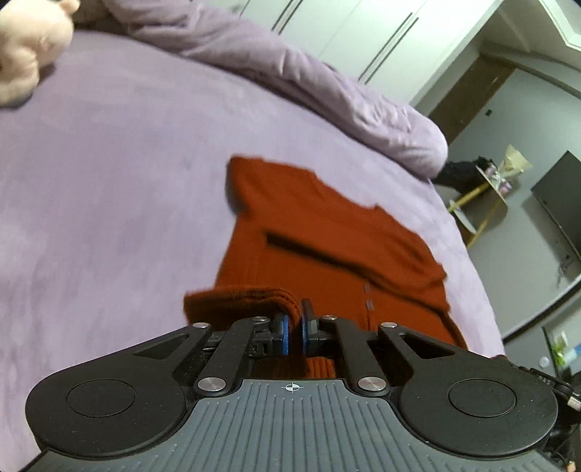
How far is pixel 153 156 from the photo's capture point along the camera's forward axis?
1.073 feet

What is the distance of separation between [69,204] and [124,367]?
0.255m

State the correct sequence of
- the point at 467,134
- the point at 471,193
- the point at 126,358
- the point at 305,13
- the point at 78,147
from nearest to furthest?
1. the point at 126,358
2. the point at 78,147
3. the point at 305,13
4. the point at 471,193
5. the point at 467,134

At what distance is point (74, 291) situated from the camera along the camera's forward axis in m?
0.174

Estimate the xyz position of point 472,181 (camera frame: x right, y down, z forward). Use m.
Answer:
(1.576, -0.514, 1.956)

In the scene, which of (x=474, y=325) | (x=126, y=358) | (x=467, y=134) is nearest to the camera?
(x=126, y=358)

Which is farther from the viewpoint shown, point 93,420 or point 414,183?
point 414,183

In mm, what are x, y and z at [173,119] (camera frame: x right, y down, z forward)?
(-207, -210, 408)

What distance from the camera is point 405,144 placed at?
0.889m

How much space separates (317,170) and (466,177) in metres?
2.125

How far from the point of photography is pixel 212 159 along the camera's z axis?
39.2cm

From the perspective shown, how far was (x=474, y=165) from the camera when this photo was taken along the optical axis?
197.9cm

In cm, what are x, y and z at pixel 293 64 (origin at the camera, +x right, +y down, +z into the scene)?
(0.6, -54.5, 71.8)

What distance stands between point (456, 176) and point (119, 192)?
2.492 m

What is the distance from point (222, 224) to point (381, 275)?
0.795ft

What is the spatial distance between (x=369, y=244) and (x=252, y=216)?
0.685 ft

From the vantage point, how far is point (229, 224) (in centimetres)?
32.4

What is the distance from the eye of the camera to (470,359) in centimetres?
6.3

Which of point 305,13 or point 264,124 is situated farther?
point 305,13

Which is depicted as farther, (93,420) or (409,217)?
(409,217)

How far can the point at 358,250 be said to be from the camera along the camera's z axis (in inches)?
16.04

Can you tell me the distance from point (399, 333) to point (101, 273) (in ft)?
0.779

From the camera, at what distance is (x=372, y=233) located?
0.473 metres
